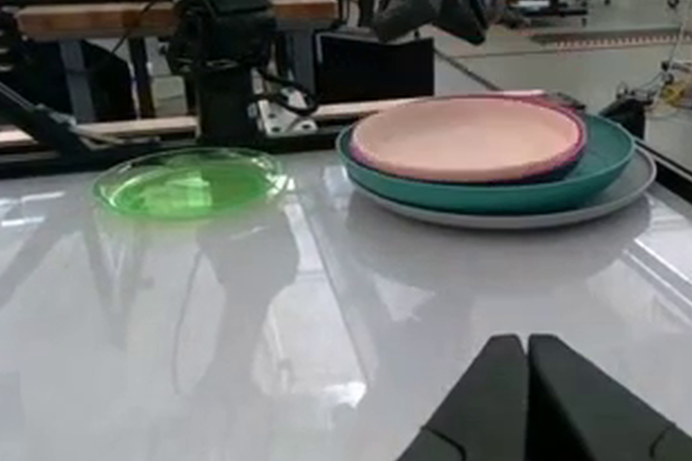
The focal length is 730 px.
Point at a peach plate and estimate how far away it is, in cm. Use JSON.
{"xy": [478, 137], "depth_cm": 63.9}
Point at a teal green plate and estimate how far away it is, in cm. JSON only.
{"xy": [473, 200], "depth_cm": 52.8}
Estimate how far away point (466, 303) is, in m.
0.46
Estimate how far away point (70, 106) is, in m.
2.02
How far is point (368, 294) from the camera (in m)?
0.47
